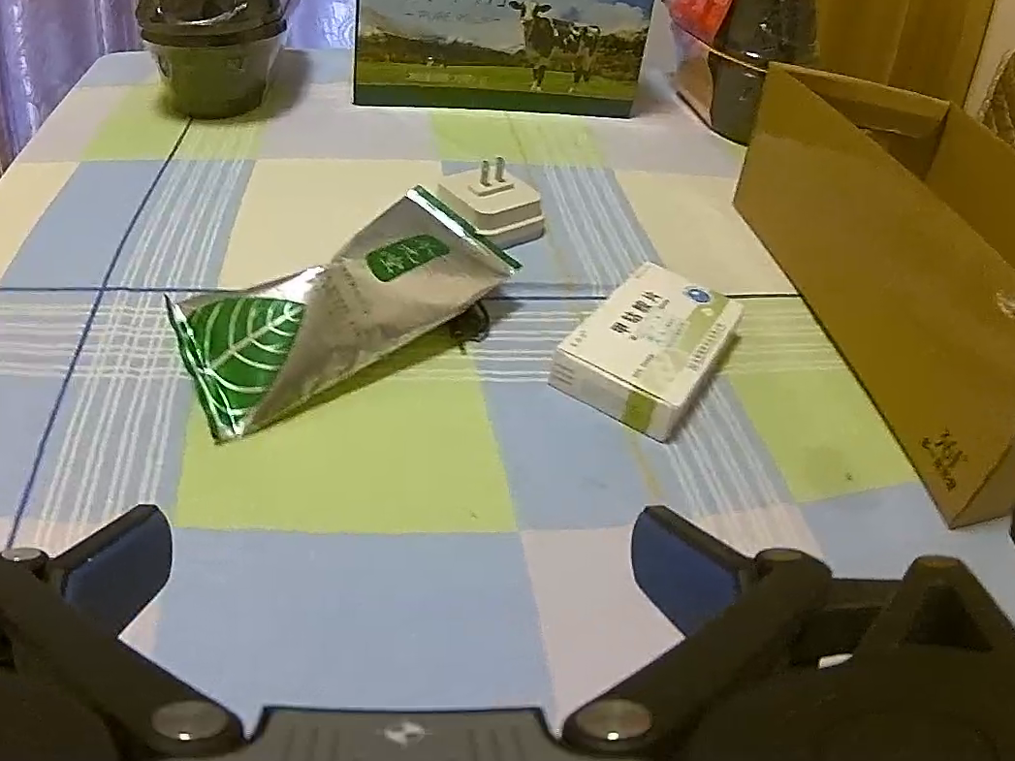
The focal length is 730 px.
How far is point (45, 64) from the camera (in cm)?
141.1
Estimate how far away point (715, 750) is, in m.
0.052
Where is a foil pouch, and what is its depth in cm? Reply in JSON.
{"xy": [263, 348], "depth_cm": 33.8}
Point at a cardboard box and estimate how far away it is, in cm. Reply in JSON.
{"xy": [1006, 335], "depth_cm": 25.6}
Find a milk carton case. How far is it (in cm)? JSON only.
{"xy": [494, 3], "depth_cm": 58.1}
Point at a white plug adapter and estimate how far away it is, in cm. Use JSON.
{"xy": [494, 204], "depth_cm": 45.8}
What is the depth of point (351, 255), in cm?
35.9
